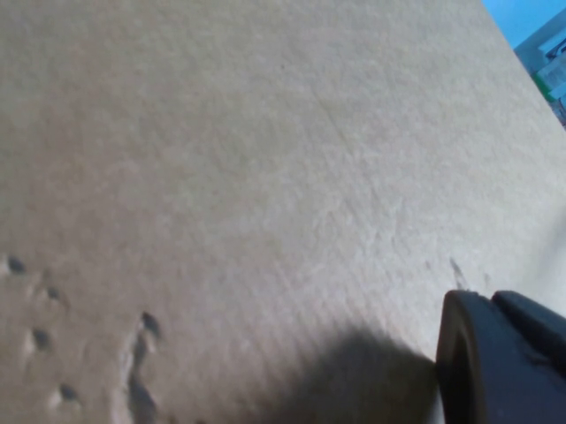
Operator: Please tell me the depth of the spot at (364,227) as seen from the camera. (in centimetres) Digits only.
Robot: 13.4
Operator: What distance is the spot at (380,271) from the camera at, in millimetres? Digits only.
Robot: 130
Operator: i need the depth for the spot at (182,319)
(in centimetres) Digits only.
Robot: 9.6
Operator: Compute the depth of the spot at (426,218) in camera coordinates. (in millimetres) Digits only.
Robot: 151
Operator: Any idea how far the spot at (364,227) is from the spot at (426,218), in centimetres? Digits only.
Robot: 2.6
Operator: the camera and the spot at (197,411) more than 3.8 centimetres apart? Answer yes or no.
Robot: yes
